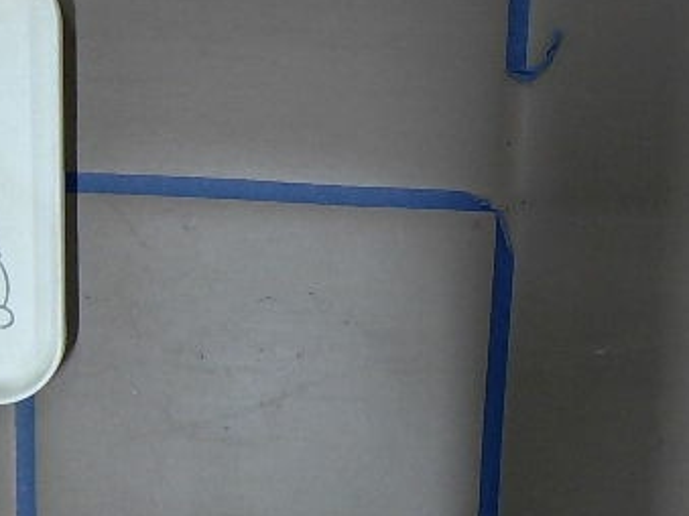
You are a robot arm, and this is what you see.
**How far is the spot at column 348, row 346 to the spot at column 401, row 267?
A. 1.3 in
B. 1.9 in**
B. 1.9 in

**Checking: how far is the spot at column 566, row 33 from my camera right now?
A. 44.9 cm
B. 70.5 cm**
A. 44.9 cm

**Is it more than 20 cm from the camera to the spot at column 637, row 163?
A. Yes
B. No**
A. Yes

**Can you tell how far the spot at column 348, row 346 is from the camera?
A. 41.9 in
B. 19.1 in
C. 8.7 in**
B. 19.1 in

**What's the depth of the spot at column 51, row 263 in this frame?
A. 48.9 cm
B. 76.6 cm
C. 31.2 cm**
A. 48.9 cm

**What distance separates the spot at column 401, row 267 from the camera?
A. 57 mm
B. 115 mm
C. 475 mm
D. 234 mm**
C. 475 mm

